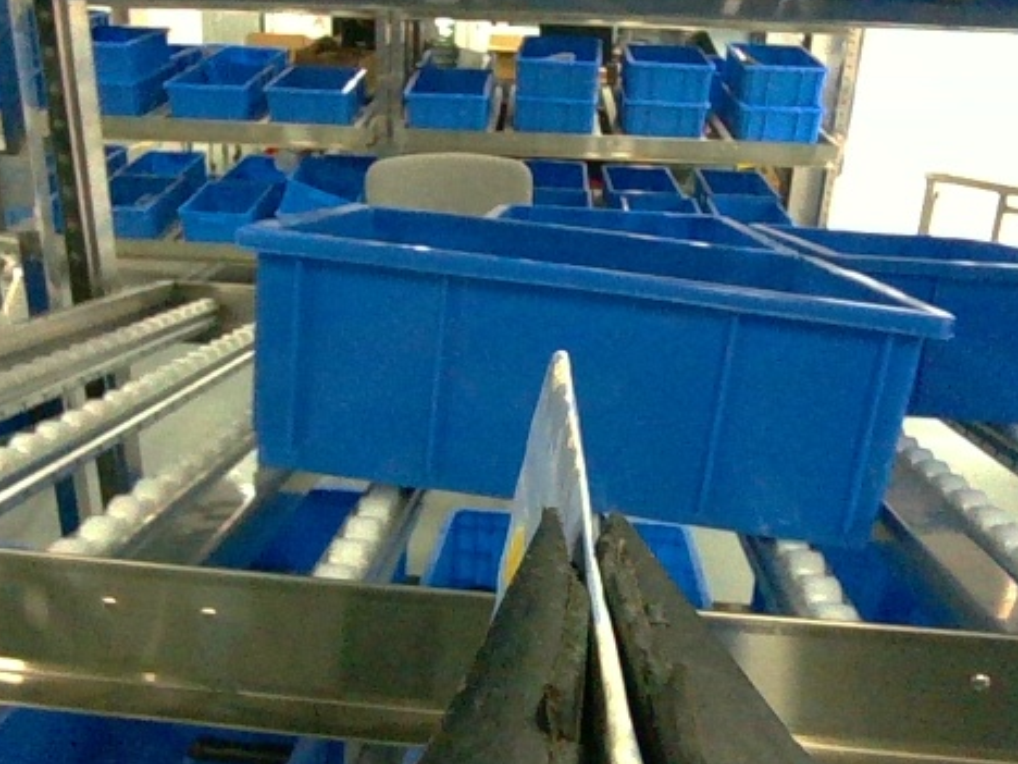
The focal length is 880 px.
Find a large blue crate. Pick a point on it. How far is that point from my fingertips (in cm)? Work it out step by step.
Where the fingertips would meet: pixel (587, 528), depth: about 10.1 cm
Large blue crate: pixel (412, 325), depth: about 59.2 cm
Forward = object depth - fingertip depth = 59.2 - 10.1 = 49.1 cm
Right of the fingertips: about -7.5 cm
Down from the fingertips: about -2.6 cm
Straight-line distance = sqrt(forward^2 + right^2 + down^2) = sqrt(49.1^2 + (-7.5)^2 + (-2.6)^2) = 49.7 cm
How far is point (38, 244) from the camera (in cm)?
122.9
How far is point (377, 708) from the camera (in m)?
0.493
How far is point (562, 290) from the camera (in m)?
0.566
